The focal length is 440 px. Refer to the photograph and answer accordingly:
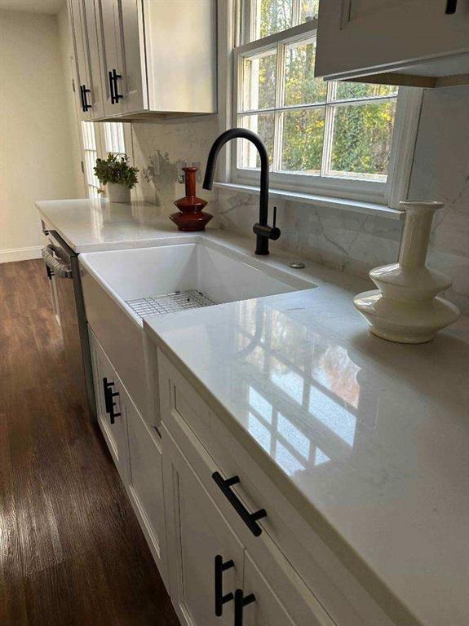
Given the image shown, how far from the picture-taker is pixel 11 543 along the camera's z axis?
59.7 inches

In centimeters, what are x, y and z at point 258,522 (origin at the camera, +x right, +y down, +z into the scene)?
(3, 30, 62)

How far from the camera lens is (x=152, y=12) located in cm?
177

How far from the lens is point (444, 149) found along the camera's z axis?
100 centimetres

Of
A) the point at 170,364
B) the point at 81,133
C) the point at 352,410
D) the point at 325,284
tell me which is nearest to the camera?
the point at 352,410

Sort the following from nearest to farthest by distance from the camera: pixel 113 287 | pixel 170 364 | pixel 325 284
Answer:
pixel 170 364 → pixel 325 284 → pixel 113 287

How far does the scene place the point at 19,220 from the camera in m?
5.12

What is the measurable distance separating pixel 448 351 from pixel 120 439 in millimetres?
1150

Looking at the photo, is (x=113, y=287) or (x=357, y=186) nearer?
(x=357, y=186)

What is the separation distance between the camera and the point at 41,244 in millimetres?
5277

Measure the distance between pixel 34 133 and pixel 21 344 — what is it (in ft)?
10.0

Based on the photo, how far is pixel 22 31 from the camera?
459cm

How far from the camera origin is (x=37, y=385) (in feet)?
8.24

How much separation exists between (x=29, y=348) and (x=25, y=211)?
2781mm

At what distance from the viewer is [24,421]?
85.9 inches

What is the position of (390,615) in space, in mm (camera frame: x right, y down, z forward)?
(136, 265, 385)

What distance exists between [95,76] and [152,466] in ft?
7.49

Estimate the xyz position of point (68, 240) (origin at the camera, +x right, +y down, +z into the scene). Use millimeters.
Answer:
(-661, -288, 1755)

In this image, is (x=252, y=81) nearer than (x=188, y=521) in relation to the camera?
No

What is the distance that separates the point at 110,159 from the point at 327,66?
2473mm

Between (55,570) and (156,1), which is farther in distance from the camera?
(156,1)

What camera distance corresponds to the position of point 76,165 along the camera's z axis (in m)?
5.11

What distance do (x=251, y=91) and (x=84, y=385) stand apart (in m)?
1.49
